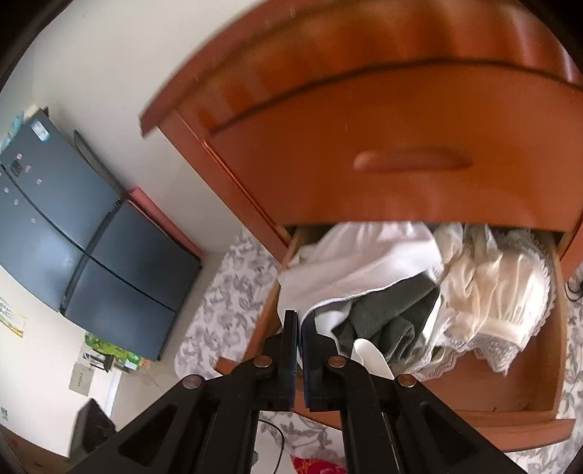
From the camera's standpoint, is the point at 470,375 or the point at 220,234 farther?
the point at 220,234

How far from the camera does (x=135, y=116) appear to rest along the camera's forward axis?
652 millimetres

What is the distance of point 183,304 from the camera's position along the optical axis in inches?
55.25

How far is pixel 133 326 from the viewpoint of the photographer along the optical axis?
107.6 centimetres

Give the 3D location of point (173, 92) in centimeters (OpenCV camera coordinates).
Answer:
(-9.9, -12.3, 14.3)

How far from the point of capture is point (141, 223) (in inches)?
43.88

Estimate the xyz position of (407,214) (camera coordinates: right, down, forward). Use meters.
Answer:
(0.112, -0.023, 0.197)

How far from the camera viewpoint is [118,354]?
109.0cm

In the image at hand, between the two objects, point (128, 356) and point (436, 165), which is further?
point (128, 356)

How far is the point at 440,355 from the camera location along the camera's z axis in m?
0.17

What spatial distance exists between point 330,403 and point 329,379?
0.01 m

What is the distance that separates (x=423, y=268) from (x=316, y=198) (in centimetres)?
12.8

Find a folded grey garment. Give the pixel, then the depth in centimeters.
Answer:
(387,317), 15.7 centimeters

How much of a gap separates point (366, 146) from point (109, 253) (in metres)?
1.36

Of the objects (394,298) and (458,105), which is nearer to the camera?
(458,105)

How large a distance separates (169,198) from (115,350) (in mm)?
1135

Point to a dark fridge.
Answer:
(70,237)

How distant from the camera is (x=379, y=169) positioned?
0.17m

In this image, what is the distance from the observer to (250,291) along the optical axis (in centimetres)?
61.7
